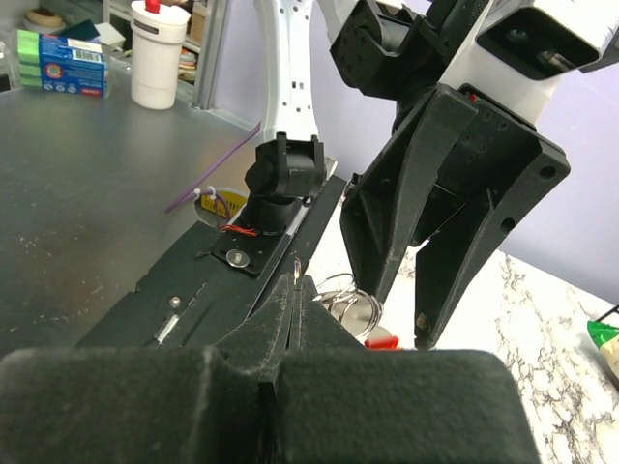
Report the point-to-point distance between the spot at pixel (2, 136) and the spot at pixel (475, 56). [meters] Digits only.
0.604
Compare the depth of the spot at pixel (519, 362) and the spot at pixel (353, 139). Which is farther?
spot at pixel (353, 139)
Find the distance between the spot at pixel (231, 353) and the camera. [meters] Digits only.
0.076
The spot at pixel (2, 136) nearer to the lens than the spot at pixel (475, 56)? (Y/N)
N
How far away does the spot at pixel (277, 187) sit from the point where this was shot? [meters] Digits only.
0.453
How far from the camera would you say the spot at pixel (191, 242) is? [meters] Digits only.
0.487
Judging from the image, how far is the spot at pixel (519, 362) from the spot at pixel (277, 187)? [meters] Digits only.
0.419
